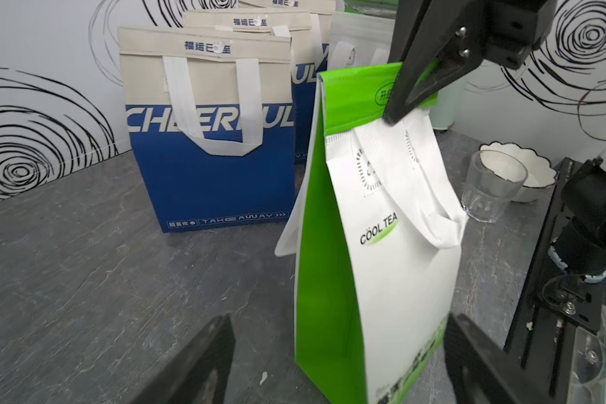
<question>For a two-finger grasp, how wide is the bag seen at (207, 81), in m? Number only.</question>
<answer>0.195</answer>
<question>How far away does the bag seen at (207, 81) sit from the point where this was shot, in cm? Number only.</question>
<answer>35.7</answer>
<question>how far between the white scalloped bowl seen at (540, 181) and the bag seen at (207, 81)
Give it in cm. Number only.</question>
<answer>55.5</answer>
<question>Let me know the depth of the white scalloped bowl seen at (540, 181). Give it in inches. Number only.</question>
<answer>20.4</answer>
